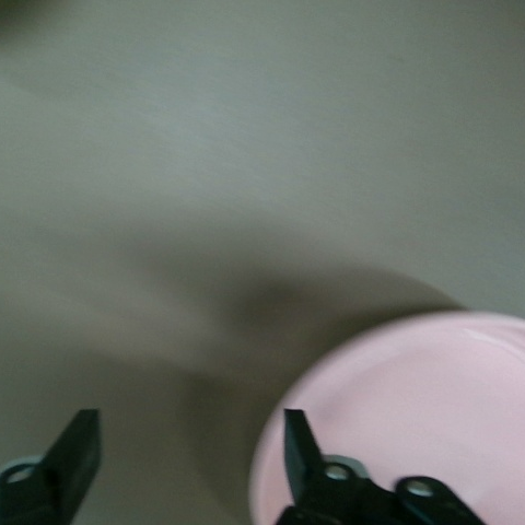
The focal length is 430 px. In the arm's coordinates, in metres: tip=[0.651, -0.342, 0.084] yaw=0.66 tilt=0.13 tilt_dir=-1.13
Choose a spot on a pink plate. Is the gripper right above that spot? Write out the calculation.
Pink plate: at (433, 405)
Where the gripper would land: (204, 340)
Gap right in the picture: about 0.134 m
Gap up in the picture: about -0.039 m
Picture right, in the arm's axes = (cos(yaw), sin(yaw)) = (cos(0.66), sin(0.66)) = (0.790, 0.613)
Picture up, in the arm's axes = (-sin(yaw), cos(yaw)) = (-0.613, 0.790)
Move = gap right * picture right + gap up * picture up = 0.134 * (0.790, 0.613) + (-0.039) * (-0.613, 0.790) = (0.130, 0.051) m
Target = tip + move = (0.651, -0.342) + (0.130, 0.051) = (0.781, -0.291) m
Distance to move = sqrt(0.130^2 + 0.051^2) = 0.140 m
Lined up (within 0.02 m)? 0.140 >= 0.02, so no
